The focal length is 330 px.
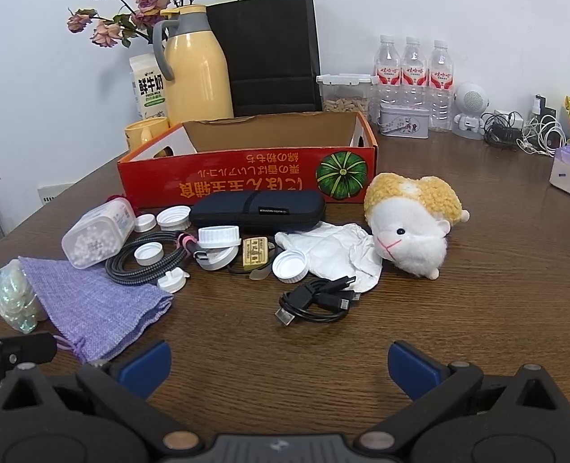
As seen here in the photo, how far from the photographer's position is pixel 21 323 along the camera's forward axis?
0.222 m

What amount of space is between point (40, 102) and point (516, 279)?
146.1cm

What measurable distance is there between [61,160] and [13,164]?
0.393 metres

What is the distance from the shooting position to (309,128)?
0.568 meters

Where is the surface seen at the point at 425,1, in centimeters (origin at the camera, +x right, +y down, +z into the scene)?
(32.8, -55.3, 59.8)

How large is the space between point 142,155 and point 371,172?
32.0 centimetres

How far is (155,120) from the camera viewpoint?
66.8cm

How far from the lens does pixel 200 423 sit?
0.167 metres

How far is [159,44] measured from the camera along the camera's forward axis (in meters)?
0.520

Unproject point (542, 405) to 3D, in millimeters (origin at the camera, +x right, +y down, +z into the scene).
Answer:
(68, 43, 59)

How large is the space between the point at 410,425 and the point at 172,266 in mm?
259

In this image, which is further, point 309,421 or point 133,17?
point 133,17

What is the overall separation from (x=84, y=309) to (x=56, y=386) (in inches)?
7.75

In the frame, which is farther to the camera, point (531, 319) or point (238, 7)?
point (238, 7)

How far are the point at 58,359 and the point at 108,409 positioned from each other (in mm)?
212

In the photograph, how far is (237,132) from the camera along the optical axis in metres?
0.587

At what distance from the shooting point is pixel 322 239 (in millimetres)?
307

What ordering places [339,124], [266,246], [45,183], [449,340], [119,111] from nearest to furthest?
[449,340], [266,246], [339,124], [119,111], [45,183]

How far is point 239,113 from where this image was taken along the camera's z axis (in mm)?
749

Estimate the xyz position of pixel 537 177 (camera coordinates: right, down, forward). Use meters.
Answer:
(0.454, -0.110, 0.472)

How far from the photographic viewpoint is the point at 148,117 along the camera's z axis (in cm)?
72.1

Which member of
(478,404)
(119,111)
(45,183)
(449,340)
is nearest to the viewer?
(478,404)

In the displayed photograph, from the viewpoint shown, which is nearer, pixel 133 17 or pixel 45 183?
pixel 133 17
